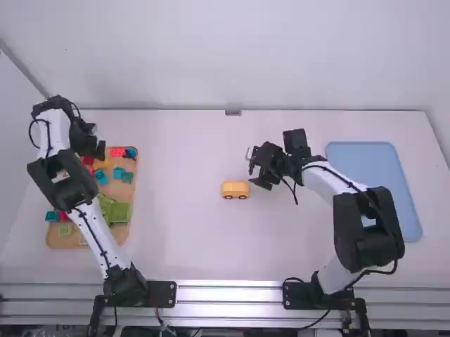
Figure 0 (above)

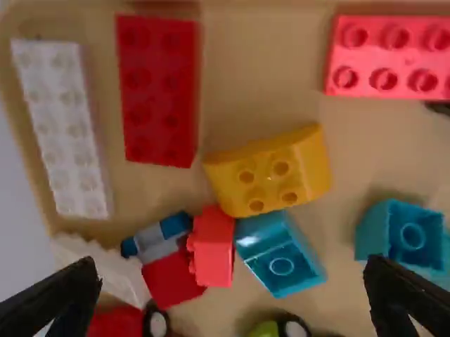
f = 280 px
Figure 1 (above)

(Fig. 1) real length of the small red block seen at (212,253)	0.045 meters.
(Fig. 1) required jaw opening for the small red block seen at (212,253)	0.026 meters.
